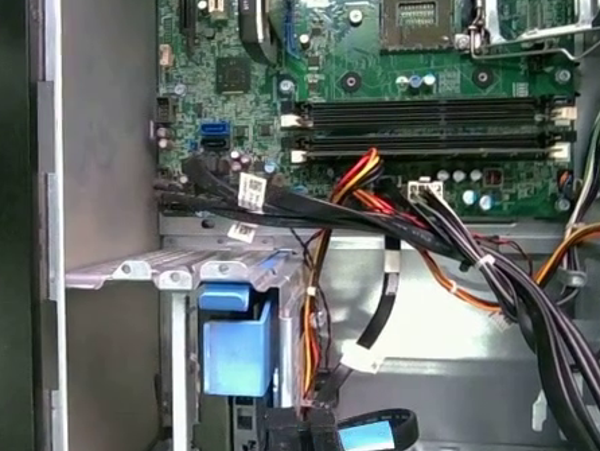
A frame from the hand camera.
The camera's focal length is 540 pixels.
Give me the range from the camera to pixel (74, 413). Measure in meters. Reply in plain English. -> The depth at pixel (74, 413) is 0.230 m.
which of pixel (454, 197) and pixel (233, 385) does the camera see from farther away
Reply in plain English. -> When pixel (454, 197) and pixel (233, 385) are compared by camera distance, the farther is pixel (454, 197).
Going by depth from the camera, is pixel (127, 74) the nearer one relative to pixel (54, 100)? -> No.
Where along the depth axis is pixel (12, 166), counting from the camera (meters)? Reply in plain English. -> Pixel (12, 166) lies at roughly 0.174 m from the camera.
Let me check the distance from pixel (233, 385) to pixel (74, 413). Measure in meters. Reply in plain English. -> Pixel (233, 385) and pixel (74, 413) are 0.090 m apart.
